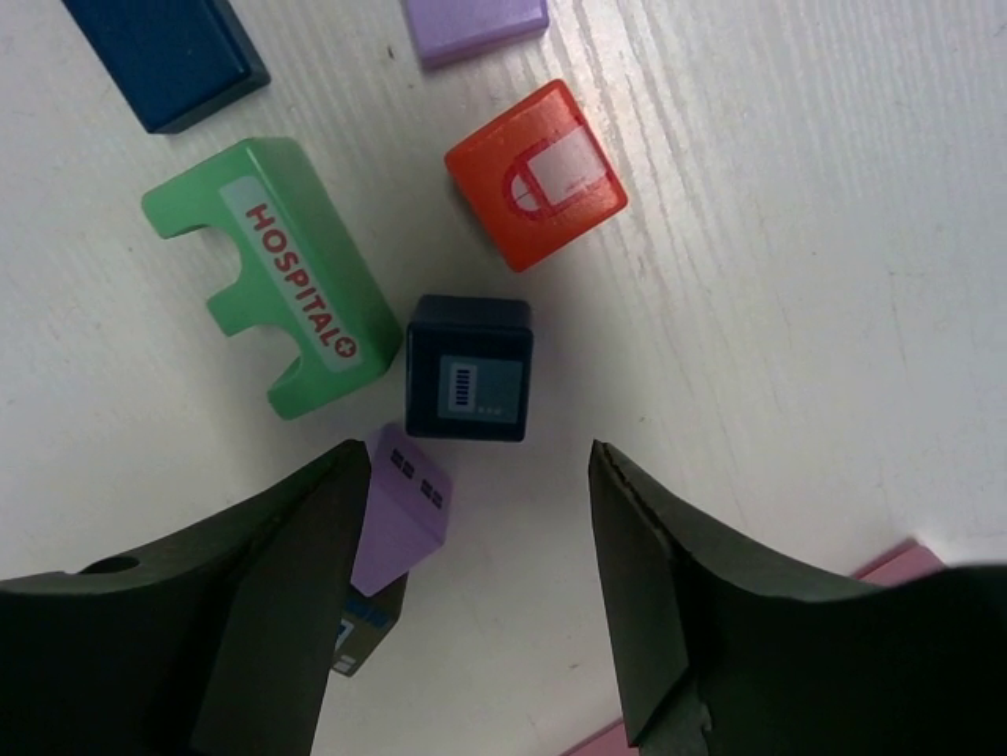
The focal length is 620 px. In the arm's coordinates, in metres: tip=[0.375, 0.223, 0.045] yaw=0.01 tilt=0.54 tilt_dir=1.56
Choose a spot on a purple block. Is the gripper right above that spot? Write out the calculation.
Purple block: at (452, 30)
Going straight down, the gripper lands at: (478, 448)
Offset right in the image ≈ -0.005 m
Offset up in the image ≈ 0.094 m
Image right, in the arm's axes = (cos(yaw), sin(yaw)) = (cos(0.01), sin(0.01)) = (1.000, 0.010)
Image up, in the arm's axes = (-sin(yaw), cos(yaw)) = (-0.010, 1.000)
Move = offset right * image right + offset up * image up = -0.005 * (1.000, 0.010) + 0.094 * (-0.010, 1.000) = (-0.006, 0.094) m
New position = tip + move = (0.375, 0.223) + (-0.006, 0.094) = (0.369, 0.317) m
Distance to move = sqrt((-0.006)^2 + 0.094^2) = 0.094 m
Lined up (within 0.02 m)? 0.094 >= 0.02, so no
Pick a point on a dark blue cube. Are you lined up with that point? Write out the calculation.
Dark blue cube: at (469, 345)
Going straight down, the gripper lands at: (478, 448)
Offset right in the image ≈ -0.002 m
Offset up in the image ≈ 0.027 m
Image right, in the arm's axes = (cos(yaw), sin(yaw)) = (cos(0.01), sin(0.01)) = (1.000, 0.010)
Image up, in the arm's axes = (-sin(yaw), cos(yaw)) = (-0.010, 1.000)
Move = offset right * image right + offset up * image up = -0.002 * (1.000, 0.010) + 0.027 * (-0.010, 1.000) = (-0.002, 0.027) m
New position = tip + move = (0.375, 0.223) + (-0.002, 0.027) = (0.373, 0.250) m
Distance to move = sqrt((-0.002)^2 + 0.027^2) = 0.027 m
Lined up (within 0.02 m)? 0.027 >= 0.02, so no
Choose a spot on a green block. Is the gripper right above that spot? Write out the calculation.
Green block: at (306, 282)
Going straight down, the gripper lands at: (478, 448)
Offset right in the image ≈ -0.038 m
Offset up in the image ≈ 0.041 m
Image right, in the arm's axes = (cos(yaw), sin(yaw)) = (cos(0.01), sin(0.01)) = (1.000, 0.010)
Image up, in the arm's axes = (-sin(yaw), cos(yaw)) = (-0.010, 1.000)
Move = offset right * image right + offset up * image up = -0.038 * (1.000, 0.010) + 0.041 * (-0.010, 1.000) = (-0.038, 0.041) m
New position = tip + move = (0.375, 0.223) + (-0.038, 0.041) = (0.337, 0.264) m
Distance to move = sqrt((-0.038)^2 + 0.041^2) = 0.056 m
Lined up (within 0.02 m)? 0.056 >= 0.02, so no
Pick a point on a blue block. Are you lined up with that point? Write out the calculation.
Blue block: at (180, 59)
Going straight down, the gripper lands at: (478, 448)
Offset right in the image ≈ -0.066 m
Offset up in the image ≈ 0.089 m
Image right, in the arm's axes = (cos(yaw), sin(yaw)) = (cos(0.01), sin(0.01)) = (1.000, 0.010)
Image up, in the arm's axes = (-sin(yaw), cos(yaw)) = (-0.010, 1.000)
Move = offset right * image right + offset up * image up = -0.066 * (1.000, 0.010) + 0.089 * (-0.010, 1.000) = (-0.067, 0.088) m
New position = tip + move = (0.375, 0.223) + (-0.067, 0.088) = (0.308, 0.311) m
Distance to move = sqrt((-0.067)^2 + 0.088^2) = 0.111 m
Lined up (within 0.02 m)? 0.111 >= 0.02, so no
